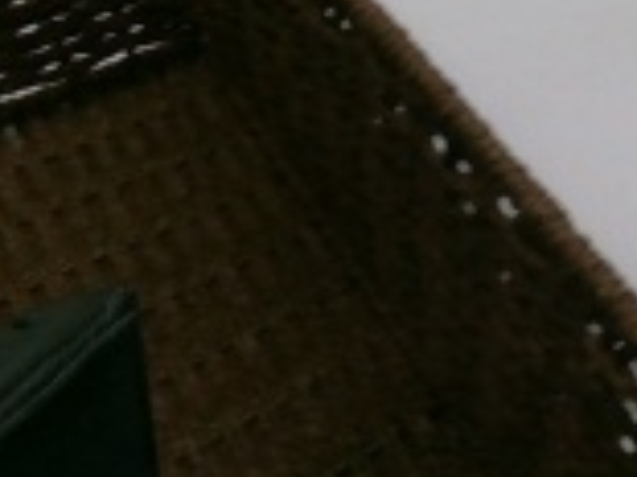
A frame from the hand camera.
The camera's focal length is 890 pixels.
So how far away from us is the spot at (203, 277) in this picture? Round it. Answer: roughly 11 inches
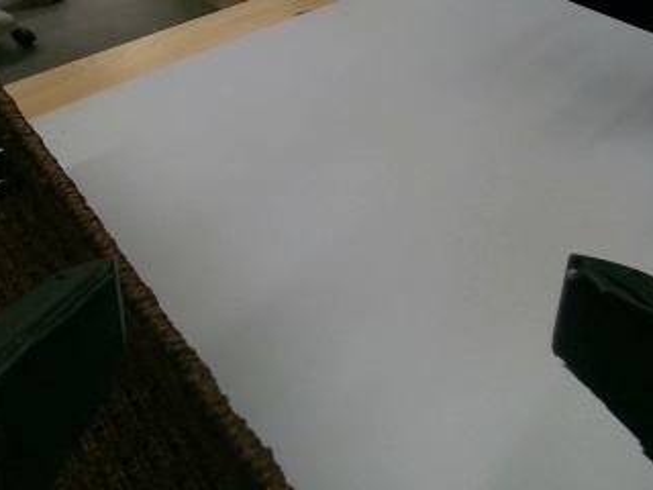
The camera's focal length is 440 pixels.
So how far away from us is the spot at (354, 286) in this picture? Round it. Answer: roughly 10 inches
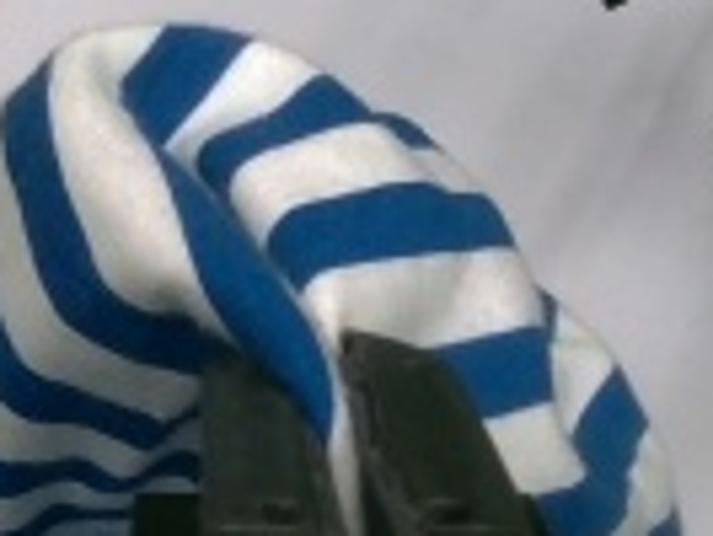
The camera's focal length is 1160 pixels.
So how far away from us is the spot at (651, 506) in this picture? Round it. Answer: roughly 5 inches
